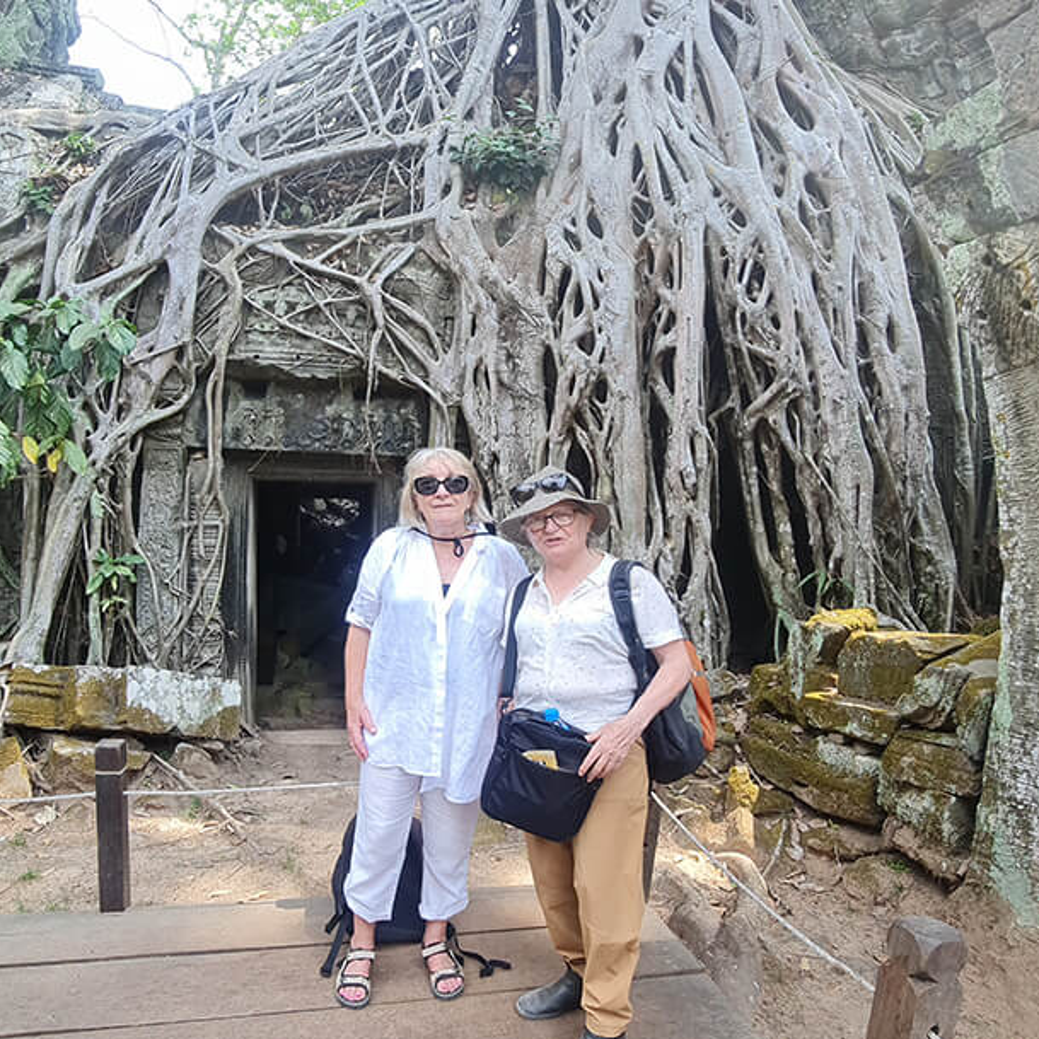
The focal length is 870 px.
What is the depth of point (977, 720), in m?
2.633
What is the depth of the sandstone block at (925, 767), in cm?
274.8
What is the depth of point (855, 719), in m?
3.111
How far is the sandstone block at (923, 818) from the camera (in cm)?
271.9
